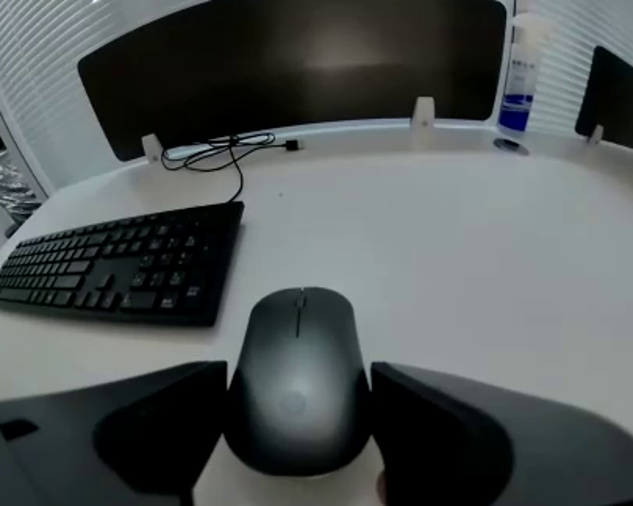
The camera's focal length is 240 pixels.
**I'd like to know the distance between the dark mouse at 297,377 and pixel 482,228. Answer in a sentence.**
My estimate is 218 millimeters.

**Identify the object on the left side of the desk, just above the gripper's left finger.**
It is a black computer keyboard.

**Depth-wise, which is further back, pixel 238,384 or pixel 418,349? Answer in a sentence.**
Pixel 418,349 lies farther out.

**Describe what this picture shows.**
A gripper's two dark fingers close around a dark computer mouse on a white desk, with a black keyboard, a coiled black cable, dark panels and a bottle of blue liquid further back.

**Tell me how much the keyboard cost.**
Can't tell from the photo.

**depth of the black keyboard at 125,261
Tell me briefly.**
Somewhere near 176 millimeters.

**In terms of distance from the camera, does the dark mouse at 297,377 exceed pixel 500,272?**
Nope

